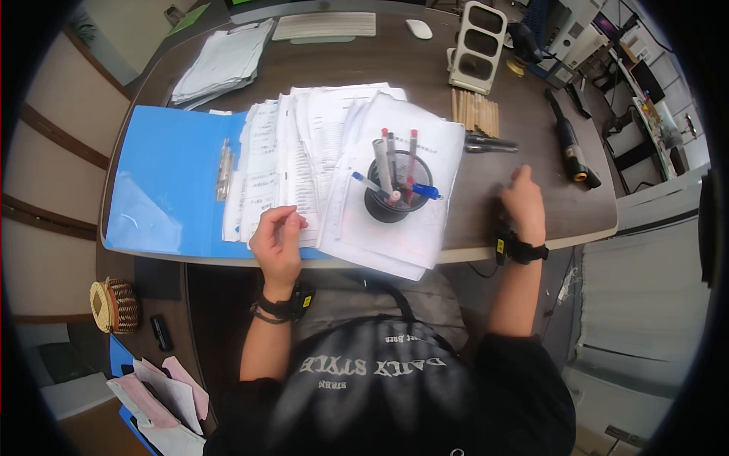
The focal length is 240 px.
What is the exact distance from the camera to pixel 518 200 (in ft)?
1.035

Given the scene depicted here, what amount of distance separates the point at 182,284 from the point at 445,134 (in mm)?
735

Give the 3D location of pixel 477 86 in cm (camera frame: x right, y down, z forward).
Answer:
(28.1, -34.3, 43.3)

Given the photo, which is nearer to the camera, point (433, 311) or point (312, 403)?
point (312, 403)

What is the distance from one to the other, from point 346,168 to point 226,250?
0.864 ft

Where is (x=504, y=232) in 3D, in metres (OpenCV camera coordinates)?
(0.252, 0.005, 0.353)

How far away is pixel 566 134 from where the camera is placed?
0.436 metres

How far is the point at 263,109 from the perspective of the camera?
0.403m

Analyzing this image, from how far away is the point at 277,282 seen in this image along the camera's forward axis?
1.072 feet

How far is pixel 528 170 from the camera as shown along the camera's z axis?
1.143 feet

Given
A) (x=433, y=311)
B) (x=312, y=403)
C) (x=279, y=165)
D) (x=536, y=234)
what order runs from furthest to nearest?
(x=433, y=311) > (x=279, y=165) > (x=536, y=234) > (x=312, y=403)

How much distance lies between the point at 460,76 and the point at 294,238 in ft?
1.650

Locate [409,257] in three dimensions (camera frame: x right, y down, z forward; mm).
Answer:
(82, 45, 379)

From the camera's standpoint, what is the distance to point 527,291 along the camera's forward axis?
12.59 inches

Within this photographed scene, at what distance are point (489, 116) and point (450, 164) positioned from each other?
0.645 ft

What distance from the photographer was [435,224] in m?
0.390

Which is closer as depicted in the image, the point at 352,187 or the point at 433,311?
the point at 352,187

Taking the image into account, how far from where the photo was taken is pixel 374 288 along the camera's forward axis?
52.0 centimetres

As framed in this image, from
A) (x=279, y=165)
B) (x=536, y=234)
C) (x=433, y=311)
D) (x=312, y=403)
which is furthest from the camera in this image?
(x=433, y=311)

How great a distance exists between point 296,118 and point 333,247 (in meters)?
0.254

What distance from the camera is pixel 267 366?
0.338 m

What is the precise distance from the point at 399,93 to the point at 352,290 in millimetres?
447

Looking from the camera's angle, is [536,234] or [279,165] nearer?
[536,234]
